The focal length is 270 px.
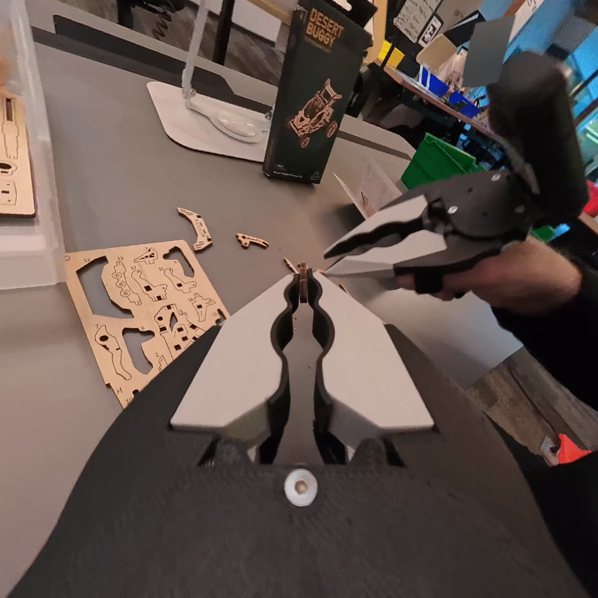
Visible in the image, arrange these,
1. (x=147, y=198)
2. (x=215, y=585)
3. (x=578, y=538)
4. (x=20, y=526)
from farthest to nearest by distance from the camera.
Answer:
1. (x=147, y=198)
2. (x=578, y=538)
3. (x=20, y=526)
4. (x=215, y=585)

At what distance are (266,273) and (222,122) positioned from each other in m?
0.28

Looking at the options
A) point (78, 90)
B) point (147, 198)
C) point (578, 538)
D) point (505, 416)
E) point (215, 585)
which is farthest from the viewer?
point (505, 416)

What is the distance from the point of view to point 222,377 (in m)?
0.08

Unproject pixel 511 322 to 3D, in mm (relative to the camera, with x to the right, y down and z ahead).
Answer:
(233, 27, 289)

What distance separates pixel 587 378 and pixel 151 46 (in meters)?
0.80

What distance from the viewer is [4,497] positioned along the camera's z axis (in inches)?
4.76

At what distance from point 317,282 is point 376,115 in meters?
3.31

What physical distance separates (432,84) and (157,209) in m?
3.32

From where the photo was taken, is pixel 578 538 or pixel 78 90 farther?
pixel 78 90

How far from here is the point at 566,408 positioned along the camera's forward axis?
1.71 m

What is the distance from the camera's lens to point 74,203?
22.6 cm

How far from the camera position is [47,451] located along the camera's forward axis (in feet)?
0.44

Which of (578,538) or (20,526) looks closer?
(20,526)

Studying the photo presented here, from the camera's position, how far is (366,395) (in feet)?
0.23

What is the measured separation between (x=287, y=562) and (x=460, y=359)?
1.160ft

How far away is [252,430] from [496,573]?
5.1cm

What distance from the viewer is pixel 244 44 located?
11.435 feet

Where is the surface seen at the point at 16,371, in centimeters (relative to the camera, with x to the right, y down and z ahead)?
(-15.4, 4.0, 14.8)

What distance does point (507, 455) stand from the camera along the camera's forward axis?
0.06m

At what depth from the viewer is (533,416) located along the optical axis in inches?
59.59

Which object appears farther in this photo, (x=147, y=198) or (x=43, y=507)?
(x=147, y=198)

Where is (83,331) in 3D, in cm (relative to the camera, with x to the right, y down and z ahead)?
(-13.7, 2.1, 17.3)
